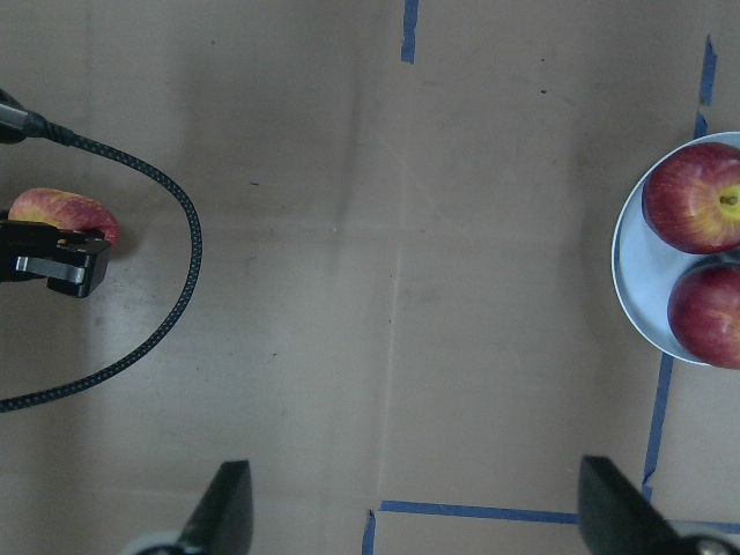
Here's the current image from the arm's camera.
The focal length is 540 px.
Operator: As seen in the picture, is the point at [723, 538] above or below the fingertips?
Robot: Below.
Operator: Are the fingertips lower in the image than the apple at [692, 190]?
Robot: Yes.
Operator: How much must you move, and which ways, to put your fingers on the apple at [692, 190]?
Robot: Right: 20.2 centimeters / up: 9.6 centimeters / forward: 21.4 centimeters.
